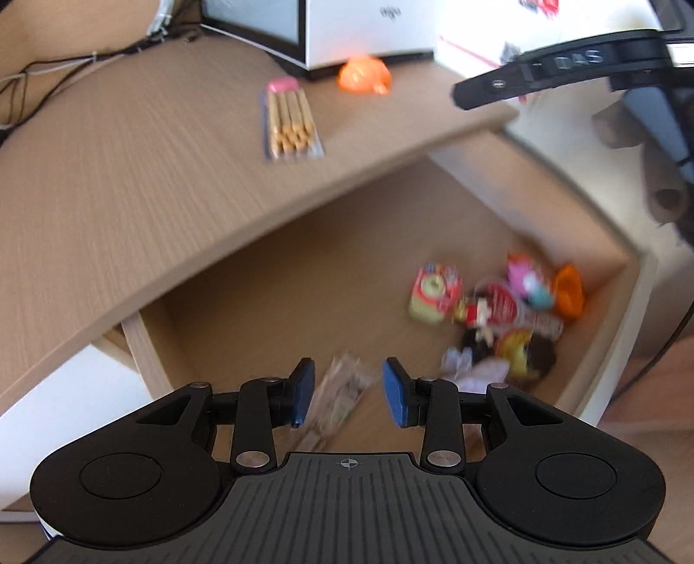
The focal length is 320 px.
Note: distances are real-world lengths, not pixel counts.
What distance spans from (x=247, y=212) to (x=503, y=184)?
0.298 m

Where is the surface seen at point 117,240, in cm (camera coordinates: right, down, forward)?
(-16.4, -3.1, 18.2)

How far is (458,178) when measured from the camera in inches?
15.23

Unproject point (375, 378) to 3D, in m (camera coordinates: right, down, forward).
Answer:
(0.022, 0.083, 0.275)

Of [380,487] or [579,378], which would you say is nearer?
[380,487]

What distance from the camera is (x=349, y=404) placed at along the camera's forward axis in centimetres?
26.4

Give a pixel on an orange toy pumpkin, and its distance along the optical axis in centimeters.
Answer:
(364, 74), 28.0 centimeters

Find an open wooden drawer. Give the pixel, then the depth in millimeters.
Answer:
[277, 277], 316 millimeters

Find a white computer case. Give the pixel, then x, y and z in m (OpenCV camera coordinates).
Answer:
(368,30), at (0.021, -0.286, 0.280)

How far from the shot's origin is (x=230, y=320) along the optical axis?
0.954ft

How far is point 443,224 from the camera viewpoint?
36.3cm

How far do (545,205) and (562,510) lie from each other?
354 mm

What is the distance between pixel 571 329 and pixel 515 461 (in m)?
0.287

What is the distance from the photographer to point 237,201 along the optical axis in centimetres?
20.2

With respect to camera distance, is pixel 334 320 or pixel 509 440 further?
pixel 334 320

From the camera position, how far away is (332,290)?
31.4cm

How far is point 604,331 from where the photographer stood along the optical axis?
19.9 cm

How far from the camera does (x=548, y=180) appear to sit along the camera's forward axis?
293 millimetres

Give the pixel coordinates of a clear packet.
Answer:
(342,394)

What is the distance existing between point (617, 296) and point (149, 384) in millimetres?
382

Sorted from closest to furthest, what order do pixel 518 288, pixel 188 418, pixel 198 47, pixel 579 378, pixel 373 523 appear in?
1. pixel 373 523
2. pixel 188 418
3. pixel 579 378
4. pixel 518 288
5. pixel 198 47
